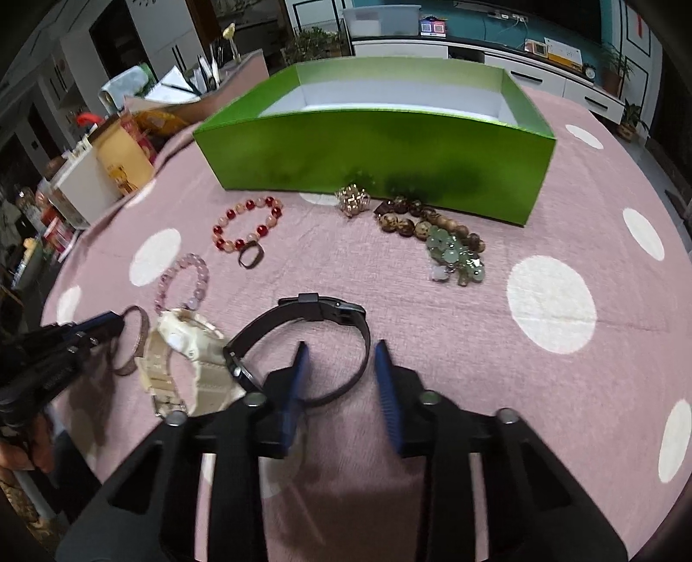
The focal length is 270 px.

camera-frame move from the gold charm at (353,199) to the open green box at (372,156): 12 millimetres to the right, 25 millimetres up and 19 millimetres back
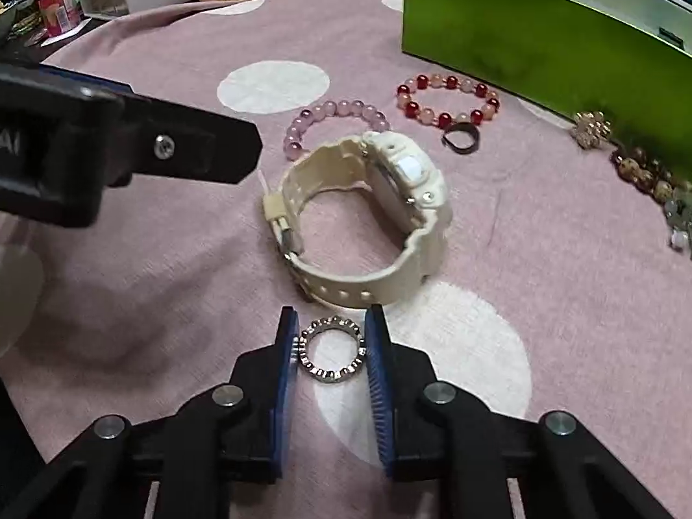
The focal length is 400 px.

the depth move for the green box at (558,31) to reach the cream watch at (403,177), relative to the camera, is closer
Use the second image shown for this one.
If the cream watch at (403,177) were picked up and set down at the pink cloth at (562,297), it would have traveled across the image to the right.
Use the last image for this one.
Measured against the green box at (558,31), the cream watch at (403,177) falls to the left in the image.
